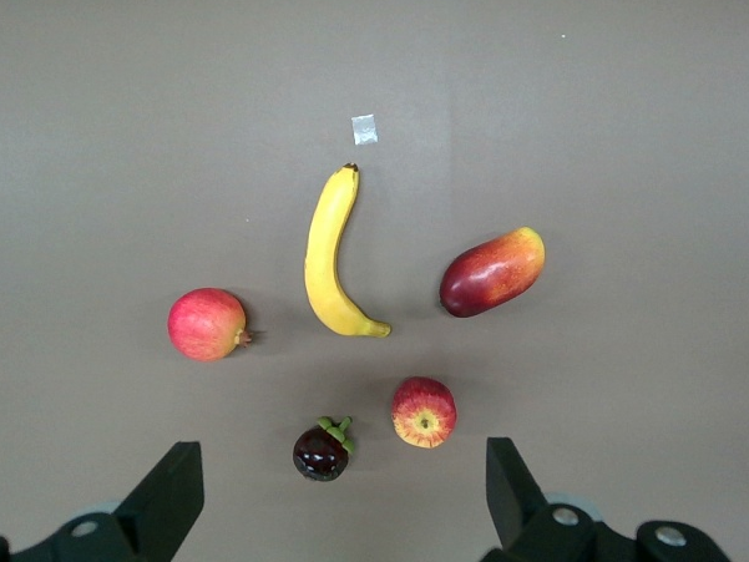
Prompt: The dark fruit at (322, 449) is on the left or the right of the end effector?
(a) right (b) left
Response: b

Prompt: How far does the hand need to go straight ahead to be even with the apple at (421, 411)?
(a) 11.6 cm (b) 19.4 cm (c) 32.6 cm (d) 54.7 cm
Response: c

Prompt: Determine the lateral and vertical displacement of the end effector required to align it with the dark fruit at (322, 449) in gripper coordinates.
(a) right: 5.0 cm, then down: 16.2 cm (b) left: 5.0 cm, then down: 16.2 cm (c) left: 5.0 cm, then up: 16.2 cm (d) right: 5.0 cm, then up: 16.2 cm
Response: b

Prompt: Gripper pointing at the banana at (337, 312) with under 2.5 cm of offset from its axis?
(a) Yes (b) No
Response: b

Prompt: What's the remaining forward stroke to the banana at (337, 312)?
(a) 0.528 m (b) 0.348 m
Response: b

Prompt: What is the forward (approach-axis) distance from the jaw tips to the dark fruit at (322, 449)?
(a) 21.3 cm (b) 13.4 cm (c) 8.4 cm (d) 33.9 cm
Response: d

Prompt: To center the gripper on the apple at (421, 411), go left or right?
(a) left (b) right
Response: b

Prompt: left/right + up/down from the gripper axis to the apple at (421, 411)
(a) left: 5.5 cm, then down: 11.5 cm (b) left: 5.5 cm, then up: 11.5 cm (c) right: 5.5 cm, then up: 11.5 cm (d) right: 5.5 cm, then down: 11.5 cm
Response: d

